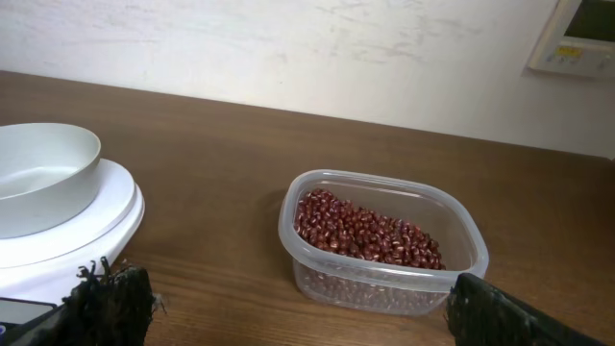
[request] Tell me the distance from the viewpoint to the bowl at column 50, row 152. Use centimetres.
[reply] 30.0
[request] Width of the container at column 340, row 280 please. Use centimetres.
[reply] 15.3
